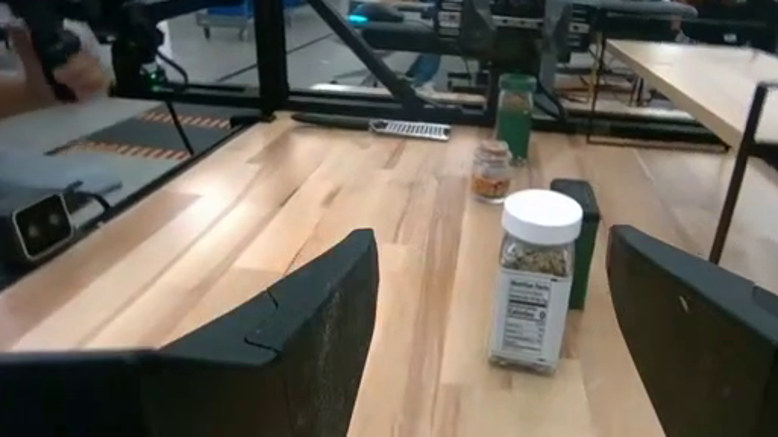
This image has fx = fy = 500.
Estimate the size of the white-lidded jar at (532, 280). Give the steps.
Real span ~ 11.2 cm
Edges: (520, 366), (545, 190)
Apparent span = sqrt((545 - 520)**2 + (366 - 190)**2) = 178 px
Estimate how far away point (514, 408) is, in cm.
28.3
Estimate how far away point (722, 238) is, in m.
0.317
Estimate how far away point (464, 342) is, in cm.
33.2
